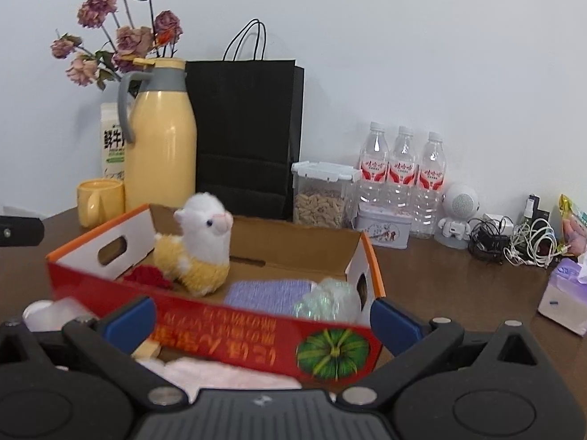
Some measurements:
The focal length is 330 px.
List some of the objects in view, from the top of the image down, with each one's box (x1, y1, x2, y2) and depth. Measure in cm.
1. yellow thermos jug: [118, 57, 196, 211]; 53.5 cm
2. black paper bag: [186, 60, 304, 219]; 62.4 cm
3. clear plastic bottle: [358, 122, 389, 204]; 64.1 cm
4. clear plastic bottle: [386, 126, 417, 213]; 62.7 cm
5. clear plastic bottle: [411, 132, 447, 238]; 62.0 cm
6. clear plastic food container: [292, 161, 362, 228]; 59.9 cm
7. yellow mug: [77, 178, 125, 229]; 52.7 cm
8. white small fan: [435, 183, 480, 249]; 59.0 cm
9. alpaca plush toy: [153, 193, 233, 297]; 36.1 cm
10. red cardboard box: [47, 206, 384, 384]; 34.6 cm
11. white cable: [504, 218, 567, 268]; 55.0 cm
12. purple folded cloth: [224, 280, 312, 316]; 36.6 cm
13. pink cloth: [140, 358, 301, 402]; 23.7 cm

